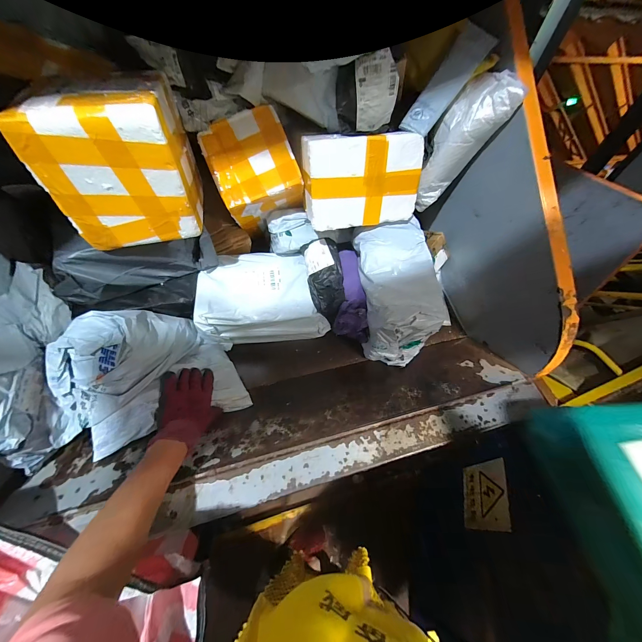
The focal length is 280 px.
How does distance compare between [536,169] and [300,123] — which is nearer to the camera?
[536,169]

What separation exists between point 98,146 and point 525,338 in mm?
824

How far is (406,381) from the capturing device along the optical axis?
617mm

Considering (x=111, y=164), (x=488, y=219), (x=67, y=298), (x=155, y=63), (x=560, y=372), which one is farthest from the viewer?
(x=560, y=372)

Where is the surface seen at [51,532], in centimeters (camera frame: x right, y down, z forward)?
(-39.5, 30.9, 41.1)

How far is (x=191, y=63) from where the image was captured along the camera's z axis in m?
0.488

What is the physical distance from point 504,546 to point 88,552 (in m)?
0.736

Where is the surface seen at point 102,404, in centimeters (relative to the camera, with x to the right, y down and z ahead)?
(-38.5, 14.7, 49.5)

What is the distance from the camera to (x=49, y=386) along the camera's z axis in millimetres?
482

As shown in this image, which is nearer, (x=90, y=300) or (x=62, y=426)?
(x=62, y=426)

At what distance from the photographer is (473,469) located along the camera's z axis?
2.527 feet

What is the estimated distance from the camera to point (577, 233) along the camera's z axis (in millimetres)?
1125

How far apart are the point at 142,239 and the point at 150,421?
334mm

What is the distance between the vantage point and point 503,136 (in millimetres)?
553

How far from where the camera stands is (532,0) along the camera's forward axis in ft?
3.845

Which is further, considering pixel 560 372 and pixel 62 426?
pixel 560 372

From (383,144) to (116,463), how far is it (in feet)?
2.440

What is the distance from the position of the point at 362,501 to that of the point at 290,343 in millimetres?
837

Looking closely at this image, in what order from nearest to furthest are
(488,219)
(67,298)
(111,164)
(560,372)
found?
1. (111,164)
2. (67,298)
3. (488,219)
4. (560,372)

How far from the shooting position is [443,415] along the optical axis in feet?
1.746

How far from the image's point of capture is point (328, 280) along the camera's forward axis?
2.135 ft

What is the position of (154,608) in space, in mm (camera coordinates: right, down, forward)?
(-287, 494, 482)

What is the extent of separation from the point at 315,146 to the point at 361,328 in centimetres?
37.3
